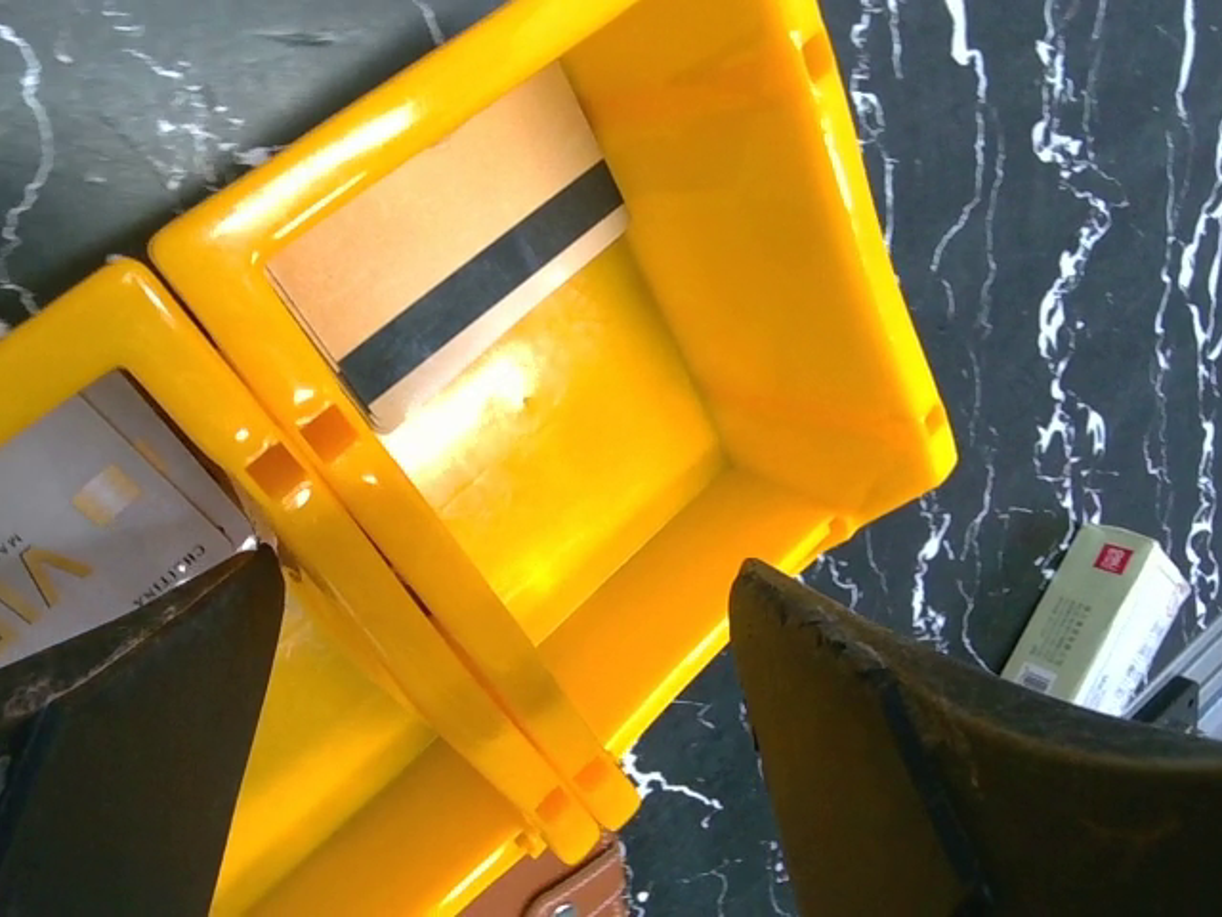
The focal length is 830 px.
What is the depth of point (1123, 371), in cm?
37.7
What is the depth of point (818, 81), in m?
0.156
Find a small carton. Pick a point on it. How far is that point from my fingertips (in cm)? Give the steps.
Where the fingertips would meet: pixel (499, 565), depth ≈ 14.9 cm
Small carton: pixel (1114, 597), depth ≈ 36.6 cm
Ahead = object depth - fingertip depth = 36.6 - 14.9 = 21.7 cm
Right of the fingertips ≈ 27.3 cm
Down from the fingertips ≈ 4.1 cm
Total distance = √(ahead² + right² + down²) = √(21.7² + 27.3² + 4.1²) = 35.1 cm
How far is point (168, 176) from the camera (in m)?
0.172
